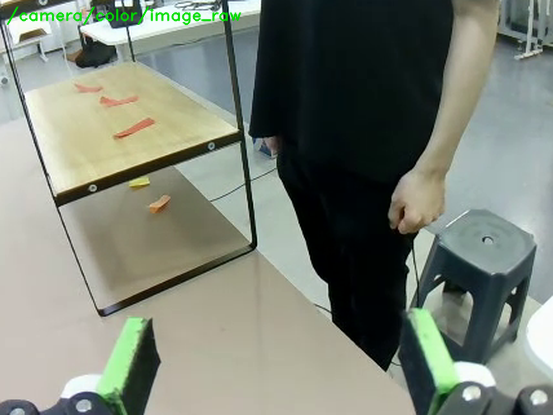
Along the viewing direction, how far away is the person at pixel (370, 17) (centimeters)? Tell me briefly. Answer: Somewhere near 52.8 cm.
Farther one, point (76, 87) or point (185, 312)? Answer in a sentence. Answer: Point (76, 87) is further.
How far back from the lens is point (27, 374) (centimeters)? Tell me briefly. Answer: Estimated at 42.4 cm.
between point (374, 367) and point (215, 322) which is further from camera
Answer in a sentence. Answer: That would be point (215, 322).
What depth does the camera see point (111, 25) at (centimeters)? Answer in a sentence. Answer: I'd estimate 190.4 cm.
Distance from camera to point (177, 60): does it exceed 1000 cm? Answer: no
